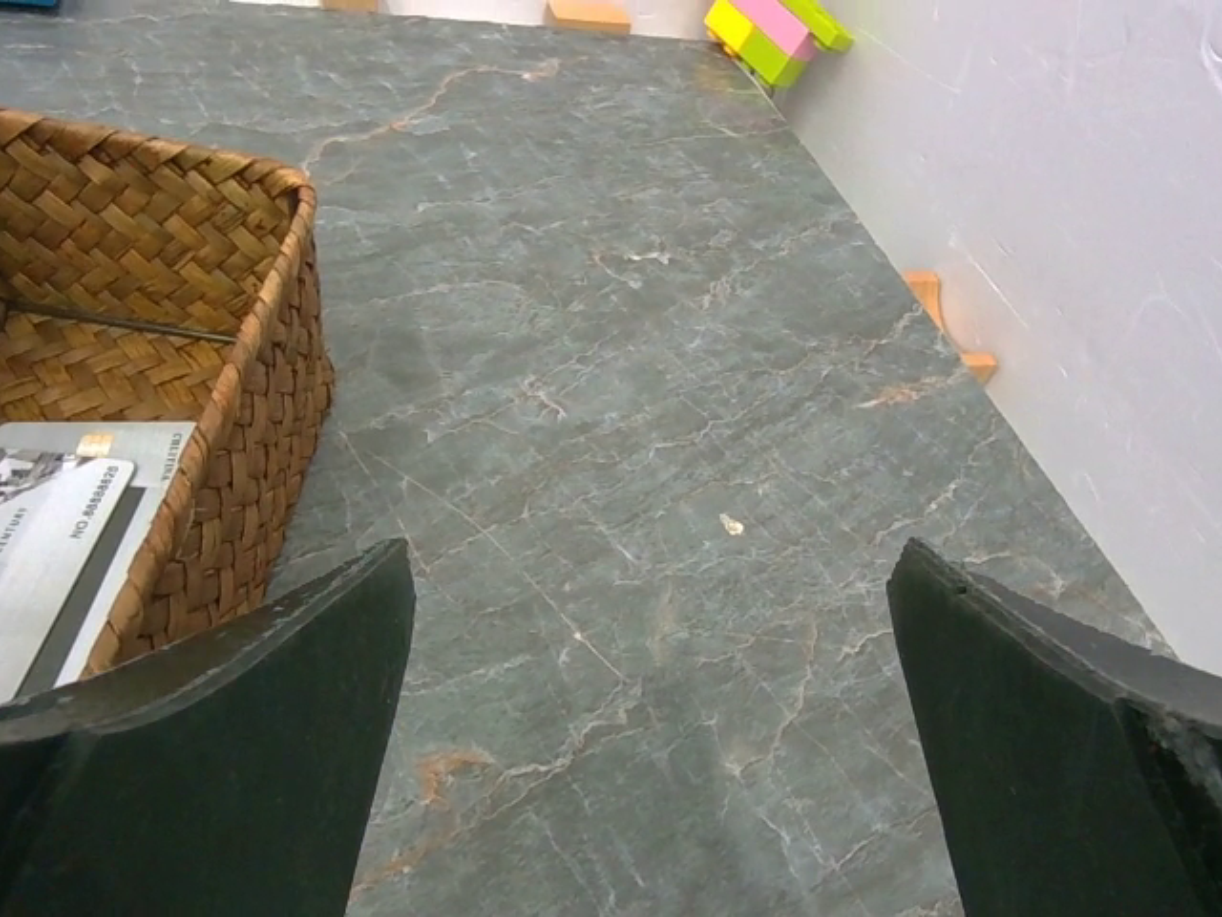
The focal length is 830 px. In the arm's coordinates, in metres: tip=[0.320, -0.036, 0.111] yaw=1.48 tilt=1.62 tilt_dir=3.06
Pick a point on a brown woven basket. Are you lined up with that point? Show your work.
Brown woven basket: pixel (88, 256)
Going straight down, the gripper lands at: (571, 767)
Gap right in the picture ≈ -0.170 m
Gap up in the picture ≈ 0.135 m
Picture right, in the arm's axes = (cos(yaw), sin(yaw)) = (cos(1.48), sin(1.48)) = (0.091, 0.996)
Picture up, in the arm's axes = (-sin(yaw), cos(yaw)) = (-0.996, 0.091)
Move = gap right × picture right + gap up × picture up = -0.170 × (0.091, 0.996) + 0.135 × (-0.996, 0.091) = (-0.150, -0.157) m
Goal = tip + move = (0.320, -0.036) + (-0.150, -0.157) = (0.170, -0.193) m
Distance to move = √((-0.150)² + (-0.157)²) = 0.217 m
Lined up (within 0.02 m)? 0.217 ≥ 0.02, so no
